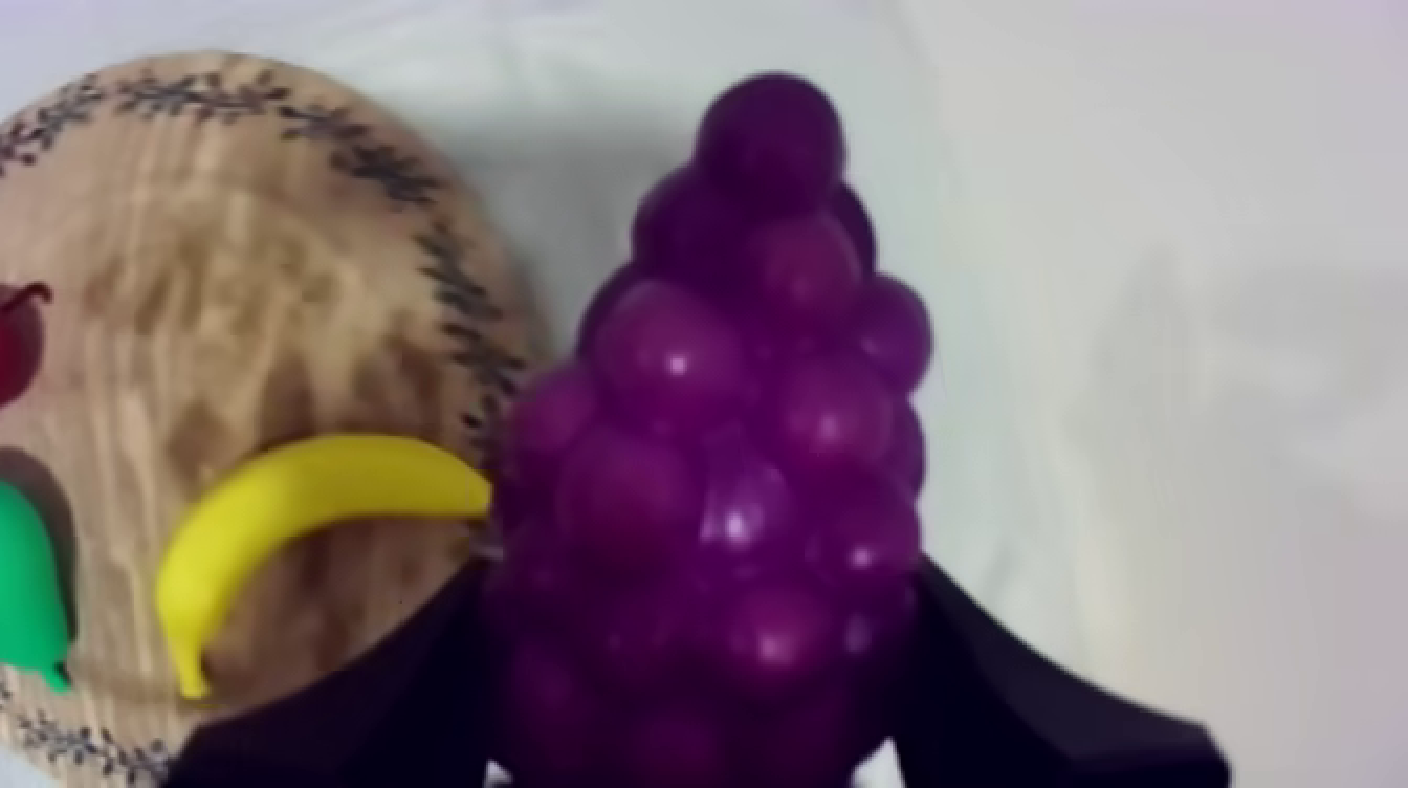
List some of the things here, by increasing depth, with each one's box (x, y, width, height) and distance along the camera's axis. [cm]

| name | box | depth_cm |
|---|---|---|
| yellow banana | [155, 434, 335, 264] | 24.8 |
| round wooden board | [0, 54, 532, 732] | 26.8 |

